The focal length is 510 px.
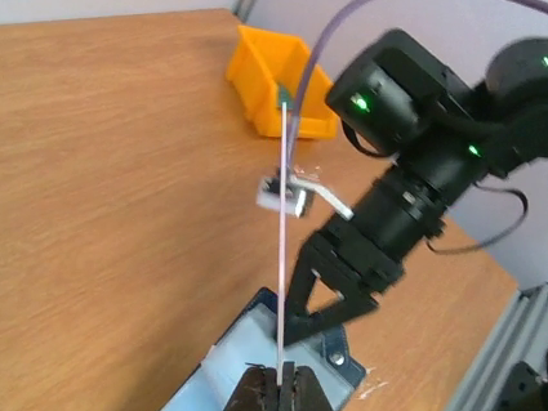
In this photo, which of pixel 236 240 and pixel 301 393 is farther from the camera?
pixel 236 240

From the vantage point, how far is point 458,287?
0.70 metres

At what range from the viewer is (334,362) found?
404 millimetres

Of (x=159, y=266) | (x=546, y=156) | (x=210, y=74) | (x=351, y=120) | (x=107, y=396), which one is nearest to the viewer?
(x=546, y=156)

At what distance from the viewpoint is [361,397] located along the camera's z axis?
1.665 feet

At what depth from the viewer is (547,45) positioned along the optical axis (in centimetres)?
33.0

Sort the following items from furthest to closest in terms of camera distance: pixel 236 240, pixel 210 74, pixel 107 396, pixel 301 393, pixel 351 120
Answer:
pixel 210 74 > pixel 236 240 > pixel 107 396 > pixel 351 120 > pixel 301 393

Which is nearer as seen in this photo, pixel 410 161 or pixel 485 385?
pixel 410 161

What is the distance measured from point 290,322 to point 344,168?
1.434ft

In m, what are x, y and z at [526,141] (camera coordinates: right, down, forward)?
(0.154, -0.039, 0.308)

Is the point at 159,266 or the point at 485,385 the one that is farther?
the point at 485,385

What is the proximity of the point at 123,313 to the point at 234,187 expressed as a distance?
0.755 ft

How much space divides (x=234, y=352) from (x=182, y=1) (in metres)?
0.67

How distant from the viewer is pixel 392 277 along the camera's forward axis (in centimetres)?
33.6

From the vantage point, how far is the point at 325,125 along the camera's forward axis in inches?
29.37

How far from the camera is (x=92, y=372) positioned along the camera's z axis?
0.41 meters

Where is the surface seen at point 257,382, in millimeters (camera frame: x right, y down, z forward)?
(-3, 29, 83)

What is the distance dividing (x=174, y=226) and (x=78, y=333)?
161mm

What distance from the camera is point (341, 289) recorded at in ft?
1.13

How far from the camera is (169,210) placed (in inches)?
22.07

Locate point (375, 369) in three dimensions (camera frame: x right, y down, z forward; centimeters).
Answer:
(11.0, 17.7, 53.9)

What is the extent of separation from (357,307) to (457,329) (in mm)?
357

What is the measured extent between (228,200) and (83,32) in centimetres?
32.9
